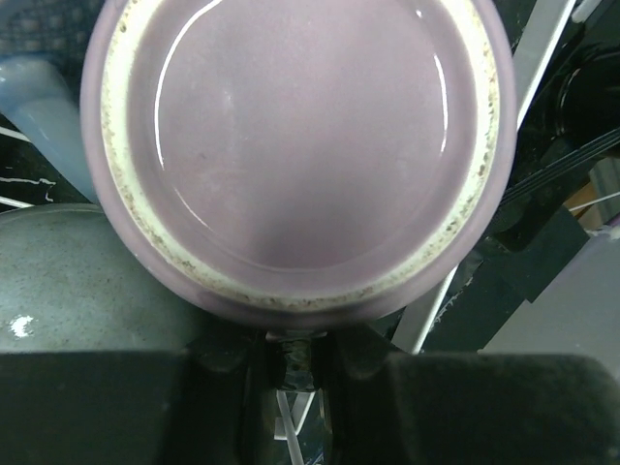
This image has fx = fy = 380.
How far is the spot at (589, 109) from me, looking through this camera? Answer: 8.1in
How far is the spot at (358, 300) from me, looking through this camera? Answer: 3.0in
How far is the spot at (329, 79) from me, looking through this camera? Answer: 2.9in
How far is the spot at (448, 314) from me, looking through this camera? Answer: 10.4in
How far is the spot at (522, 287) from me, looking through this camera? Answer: 10.8in
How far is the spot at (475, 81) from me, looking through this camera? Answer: 2.8in
